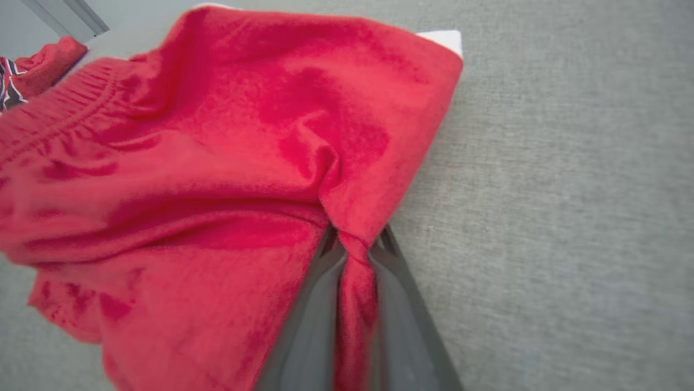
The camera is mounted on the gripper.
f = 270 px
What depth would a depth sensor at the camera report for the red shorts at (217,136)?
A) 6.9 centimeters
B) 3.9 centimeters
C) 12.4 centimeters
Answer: C
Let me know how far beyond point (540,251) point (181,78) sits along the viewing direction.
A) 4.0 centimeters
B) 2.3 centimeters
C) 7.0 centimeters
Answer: A
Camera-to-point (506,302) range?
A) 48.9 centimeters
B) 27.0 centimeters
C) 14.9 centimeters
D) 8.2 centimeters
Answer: D
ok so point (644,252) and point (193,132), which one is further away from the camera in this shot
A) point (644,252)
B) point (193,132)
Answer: B
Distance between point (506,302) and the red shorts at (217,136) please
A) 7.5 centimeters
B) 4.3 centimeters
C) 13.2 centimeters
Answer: C
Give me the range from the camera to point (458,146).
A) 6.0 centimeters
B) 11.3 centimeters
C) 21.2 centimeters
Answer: B
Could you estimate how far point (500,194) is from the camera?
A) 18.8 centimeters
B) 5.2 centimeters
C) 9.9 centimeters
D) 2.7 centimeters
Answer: C
